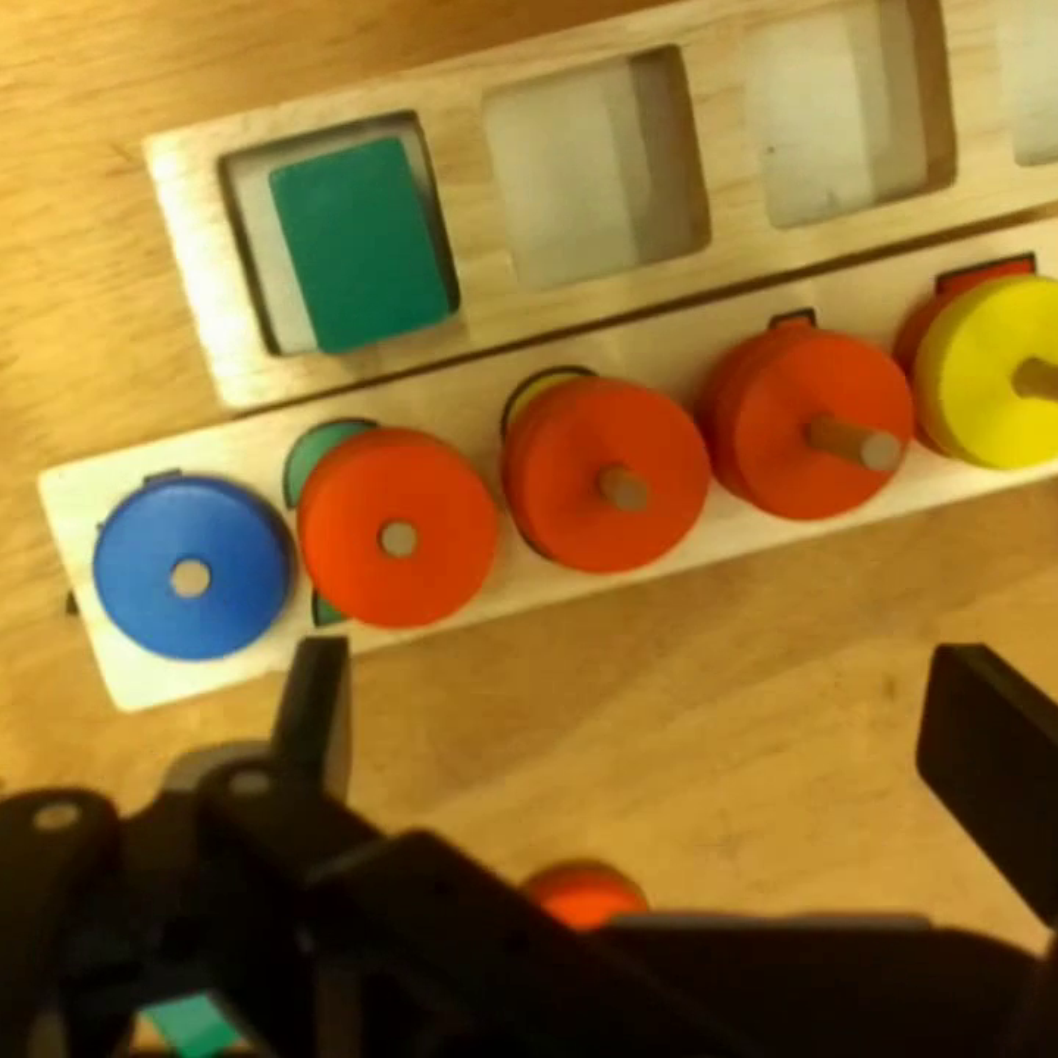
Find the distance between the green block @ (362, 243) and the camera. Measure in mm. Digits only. 184
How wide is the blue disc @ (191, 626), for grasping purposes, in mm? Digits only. 38
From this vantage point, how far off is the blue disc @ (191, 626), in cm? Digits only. 21.2
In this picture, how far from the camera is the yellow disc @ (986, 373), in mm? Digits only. 203
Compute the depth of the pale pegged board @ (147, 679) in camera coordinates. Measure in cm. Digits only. 22.5
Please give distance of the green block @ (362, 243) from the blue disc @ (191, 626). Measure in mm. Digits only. 82
